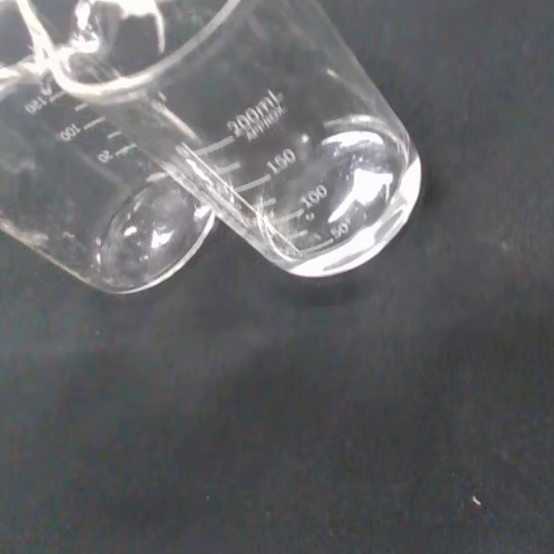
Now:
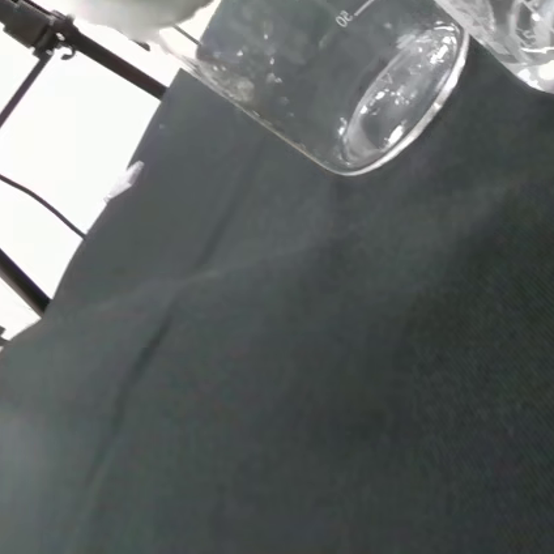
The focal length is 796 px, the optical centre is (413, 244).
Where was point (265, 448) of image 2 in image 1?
[59, 526]
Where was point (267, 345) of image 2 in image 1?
[43, 437]
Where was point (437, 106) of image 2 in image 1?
[193, 250]
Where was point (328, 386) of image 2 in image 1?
[115, 477]
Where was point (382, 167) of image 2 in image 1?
[142, 293]
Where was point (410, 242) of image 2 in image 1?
[179, 366]
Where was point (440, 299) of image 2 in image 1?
[210, 417]
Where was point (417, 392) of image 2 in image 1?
[197, 487]
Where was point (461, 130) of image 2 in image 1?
[217, 278]
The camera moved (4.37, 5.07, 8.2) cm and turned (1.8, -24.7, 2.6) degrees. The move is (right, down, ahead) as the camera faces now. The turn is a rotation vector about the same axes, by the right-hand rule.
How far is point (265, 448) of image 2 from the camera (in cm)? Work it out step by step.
In image 1: (59, 526)
Lens distortion: small
Without the rotation = (59, 526) rotated by (-1.8, 24.7, -2.6) degrees = (434, 537)
Shift in x = 434 - 265 = 169 px
Pixels from centre = 434 - 413 = 21 px
Depth = (focal length · move right - pixels from centre · move ahead) / shift = (796 · 4.37 - 21 · 8.2) / 169 = (3478.52 - 172.2) / 169 = 3306.32 / 169 = 19.6 cm
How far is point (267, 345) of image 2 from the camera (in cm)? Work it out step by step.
In image 1: (43, 437)
Lens distortion: small
Without the rotation = (43, 437) rotated by (-1.8, 24.7, -2.6) degrees = (417, 453)
Shift in x = 417 - 267 = 150 px
Pixels from centre = 417 - 413 = 4 px
Depth = (focal length · move right - pixels from centre · move ahead) / shift = (796 · 4.37 - 4 · 8.2) / 150 = (3478.52 - 32.8) / 150 = 3445.72 / 150 = 23.0 cm
